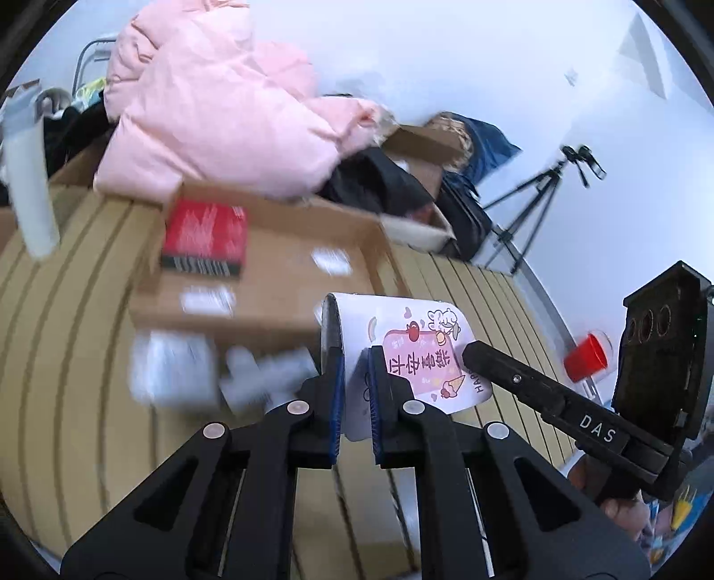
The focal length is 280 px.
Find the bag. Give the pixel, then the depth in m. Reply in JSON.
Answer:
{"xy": [415, 357], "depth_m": 0.135}

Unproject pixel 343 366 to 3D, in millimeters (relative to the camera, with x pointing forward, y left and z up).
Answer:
(109, 4, -34)

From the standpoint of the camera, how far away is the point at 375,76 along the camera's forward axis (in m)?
0.671

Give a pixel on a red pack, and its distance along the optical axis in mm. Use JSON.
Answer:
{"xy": [205, 236], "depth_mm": 291}

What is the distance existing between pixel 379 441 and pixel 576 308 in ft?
8.071

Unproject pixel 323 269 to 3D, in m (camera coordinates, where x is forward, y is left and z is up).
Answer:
(0.396, 0.044, 0.022)

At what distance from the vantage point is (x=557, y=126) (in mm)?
921

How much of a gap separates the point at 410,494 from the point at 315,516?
109 millimetres

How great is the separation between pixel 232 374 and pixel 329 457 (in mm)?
212

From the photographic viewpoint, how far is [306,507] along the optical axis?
188 millimetres

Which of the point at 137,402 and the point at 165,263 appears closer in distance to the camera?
the point at 137,402

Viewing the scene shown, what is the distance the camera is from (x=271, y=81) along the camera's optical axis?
1.141 feet

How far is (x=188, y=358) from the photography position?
19.7 centimetres

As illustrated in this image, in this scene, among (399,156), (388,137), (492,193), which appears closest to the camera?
(388,137)

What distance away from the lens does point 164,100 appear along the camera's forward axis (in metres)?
0.231

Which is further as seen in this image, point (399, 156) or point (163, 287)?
point (399, 156)

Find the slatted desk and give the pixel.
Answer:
(66, 357)

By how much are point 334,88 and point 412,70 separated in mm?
265

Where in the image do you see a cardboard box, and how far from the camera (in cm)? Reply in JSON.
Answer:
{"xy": [276, 277], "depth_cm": 34.9}

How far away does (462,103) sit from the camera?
0.791 meters

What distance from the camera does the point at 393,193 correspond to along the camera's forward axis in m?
0.486
